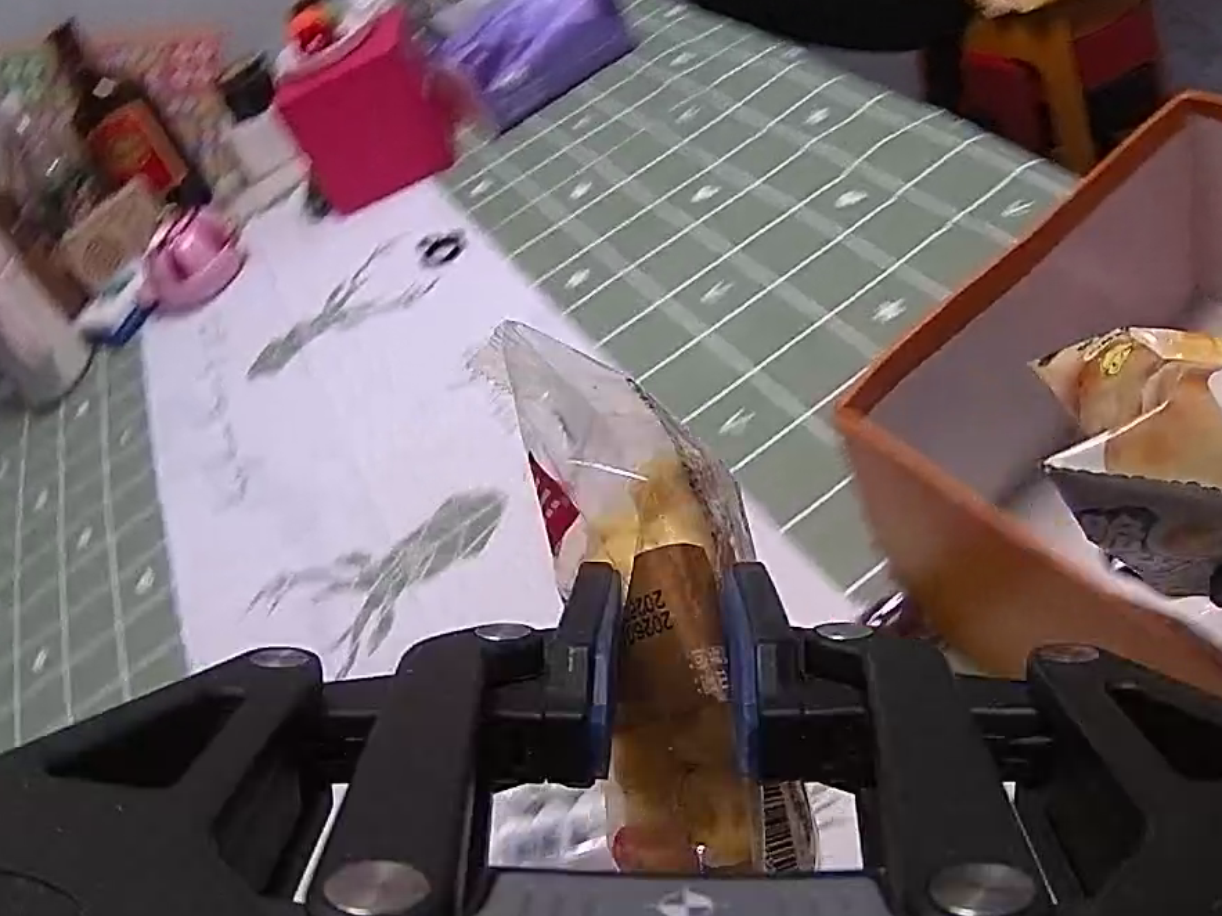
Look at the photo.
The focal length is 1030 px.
the pink box @ (367, 115) distance from lens:
31.2 in
the pink box @ (367, 115)_width:
4.7 in
